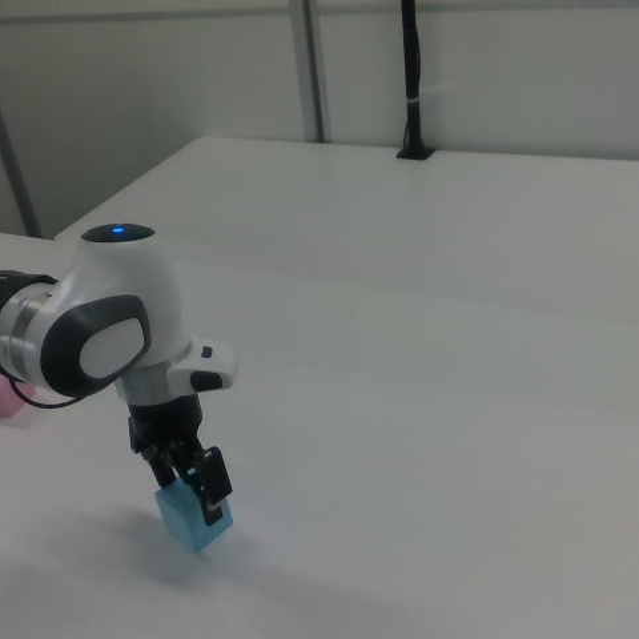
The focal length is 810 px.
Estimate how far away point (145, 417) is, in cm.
83.5
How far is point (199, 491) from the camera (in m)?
0.87
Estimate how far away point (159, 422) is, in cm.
83.7
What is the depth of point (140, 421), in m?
0.84
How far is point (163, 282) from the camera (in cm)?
77.5
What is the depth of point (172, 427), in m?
0.84
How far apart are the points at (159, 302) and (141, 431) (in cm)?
15.8
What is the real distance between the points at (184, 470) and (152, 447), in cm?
4.9
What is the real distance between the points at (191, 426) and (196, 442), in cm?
2.1
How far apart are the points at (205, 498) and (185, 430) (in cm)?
8.1
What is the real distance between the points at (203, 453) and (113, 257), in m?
0.24
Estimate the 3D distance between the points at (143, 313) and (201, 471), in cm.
19.2
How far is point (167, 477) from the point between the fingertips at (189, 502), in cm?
4.5
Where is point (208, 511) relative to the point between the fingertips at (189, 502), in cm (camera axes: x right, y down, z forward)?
2.7, 0.0, -4.7
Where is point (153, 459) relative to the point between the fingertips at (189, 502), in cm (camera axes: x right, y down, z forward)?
-3.8, -5.3, -2.1
